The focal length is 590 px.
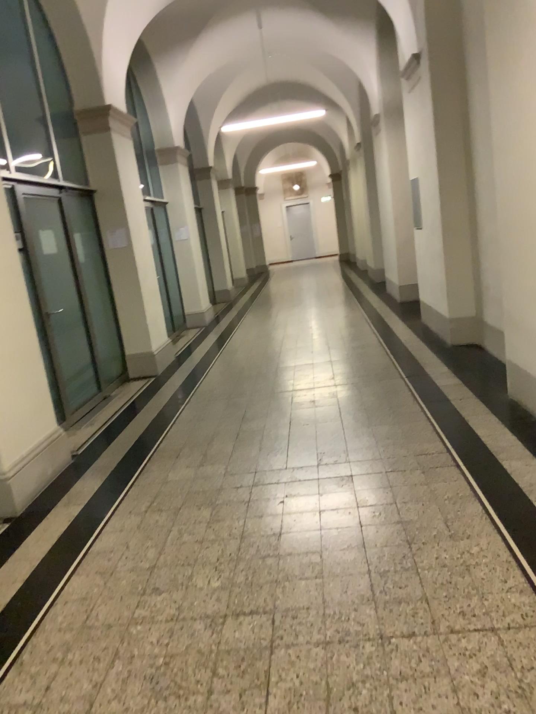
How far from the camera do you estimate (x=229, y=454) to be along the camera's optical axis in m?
4.12

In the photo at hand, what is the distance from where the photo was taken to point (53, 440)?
13.7ft

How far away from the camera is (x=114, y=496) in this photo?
12.1 ft

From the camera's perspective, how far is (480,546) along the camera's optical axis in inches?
103

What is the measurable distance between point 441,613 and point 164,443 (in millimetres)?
2732

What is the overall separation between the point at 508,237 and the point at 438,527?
222cm

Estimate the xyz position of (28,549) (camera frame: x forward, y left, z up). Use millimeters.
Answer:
(3154, 1268, -1064)

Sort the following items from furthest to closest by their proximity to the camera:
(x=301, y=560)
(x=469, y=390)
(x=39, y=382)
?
(x=469, y=390) → (x=39, y=382) → (x=301, y=560)

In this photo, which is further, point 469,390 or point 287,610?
point 469,390

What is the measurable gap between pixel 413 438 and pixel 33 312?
2.78 metres

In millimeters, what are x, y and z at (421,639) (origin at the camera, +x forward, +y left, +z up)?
(2107, -549, -1028)

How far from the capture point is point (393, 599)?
234cm

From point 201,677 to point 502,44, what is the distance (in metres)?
3.92

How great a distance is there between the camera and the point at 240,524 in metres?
3.12

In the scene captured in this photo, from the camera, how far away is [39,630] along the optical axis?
8.01 feet

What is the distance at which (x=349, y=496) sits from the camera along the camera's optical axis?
128 inches

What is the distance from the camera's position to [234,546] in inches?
114

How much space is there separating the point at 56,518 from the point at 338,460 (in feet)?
5.68

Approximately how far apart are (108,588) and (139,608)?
0.25 metres

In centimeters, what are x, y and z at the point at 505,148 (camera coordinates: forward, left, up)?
(391, -157, 133)

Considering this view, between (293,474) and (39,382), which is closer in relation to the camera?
(293,474)

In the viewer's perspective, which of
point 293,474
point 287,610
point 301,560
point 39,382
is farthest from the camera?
point 39,382
